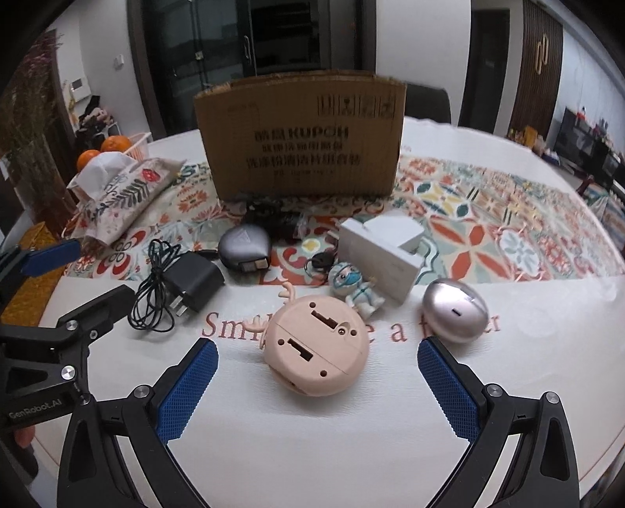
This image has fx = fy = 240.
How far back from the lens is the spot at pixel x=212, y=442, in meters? 0.124 meters, roughly.
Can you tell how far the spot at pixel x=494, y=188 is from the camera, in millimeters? I'd say 332 millimeters.
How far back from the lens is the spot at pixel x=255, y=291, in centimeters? Roughly 21.2 centimeters from the viewpoint.
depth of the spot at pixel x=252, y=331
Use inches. Looks like 6.2 inches.
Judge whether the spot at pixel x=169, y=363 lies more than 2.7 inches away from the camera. yes
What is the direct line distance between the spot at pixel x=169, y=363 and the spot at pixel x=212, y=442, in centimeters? About 7.8 centimeters apart.
